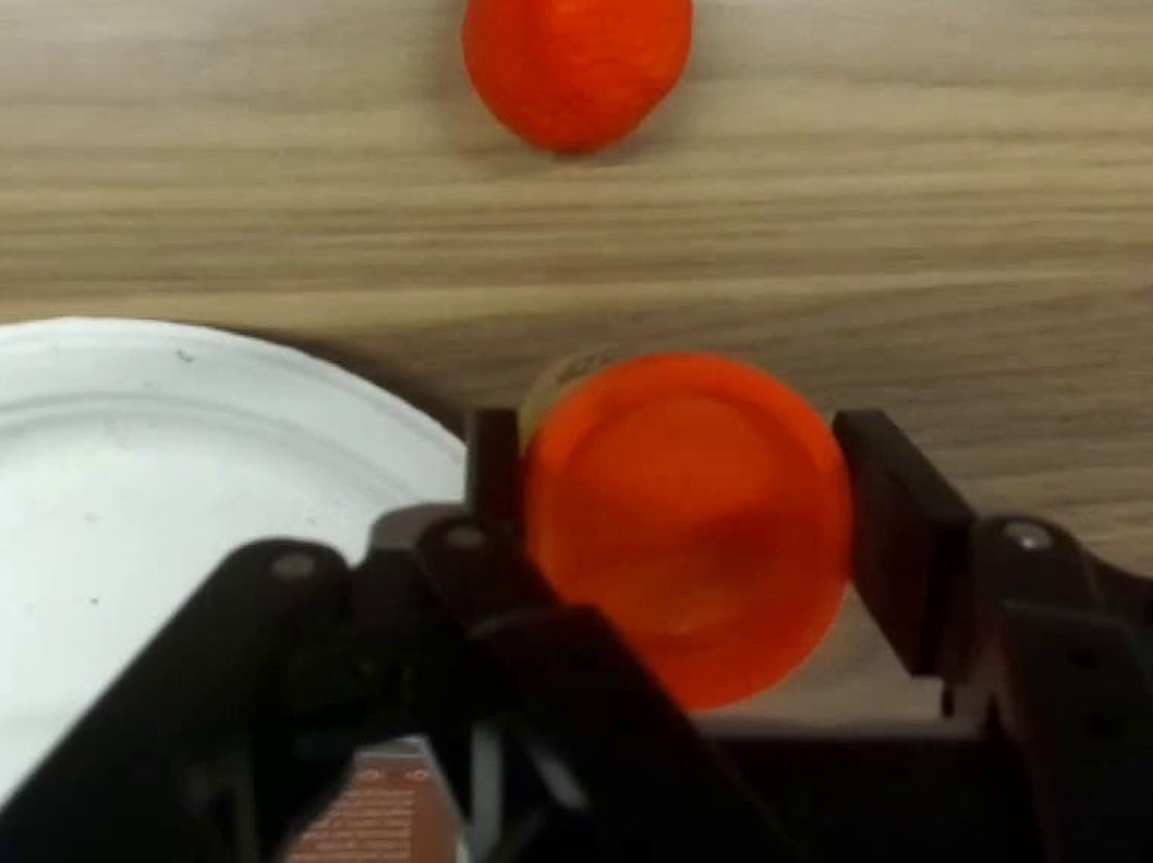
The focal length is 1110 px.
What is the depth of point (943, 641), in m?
0.133
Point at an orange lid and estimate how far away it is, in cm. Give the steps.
Position in the image: (685, 459)
Edge pixels: (568, 395), (826, 627)
Size in pixels = sqrt((826 - 568)**2 + (627 - 395)**2) = 347 px
Real size ~ 5.0 cm
Depth = focal length * real size / size in pixels = 1110 * 5.0 / 347 = 16.0 cm
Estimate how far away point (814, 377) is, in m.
0.251
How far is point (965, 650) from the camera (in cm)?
12.1
